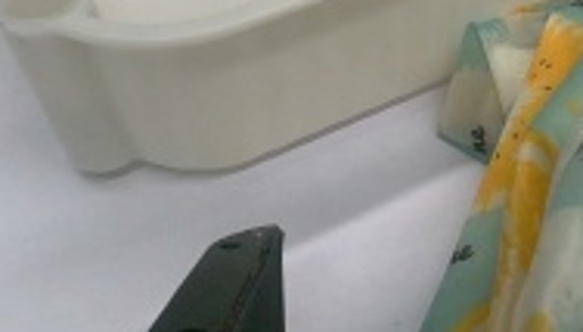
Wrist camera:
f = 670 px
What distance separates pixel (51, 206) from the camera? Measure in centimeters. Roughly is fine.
14 cm
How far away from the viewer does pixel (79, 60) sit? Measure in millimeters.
119 mm
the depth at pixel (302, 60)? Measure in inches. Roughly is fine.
5 in
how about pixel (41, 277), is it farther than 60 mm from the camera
yep
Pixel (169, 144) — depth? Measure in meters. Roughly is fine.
0.13 m
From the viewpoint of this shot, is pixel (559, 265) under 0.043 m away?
nope
